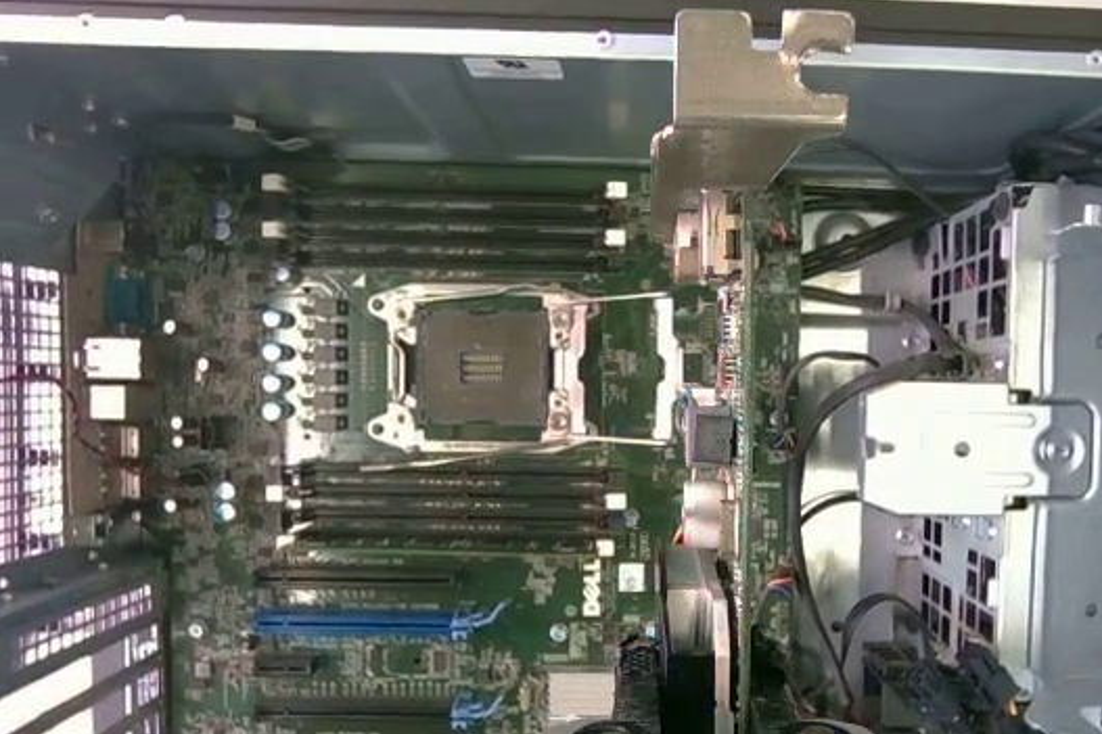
- Is it true or false that the CPU socket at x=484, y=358 lies on the side of the silver bracket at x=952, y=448 opposite the left?
= false
- From which side should air be blown at the silver bracket to move it away from the photo's middle, left or right?
= left
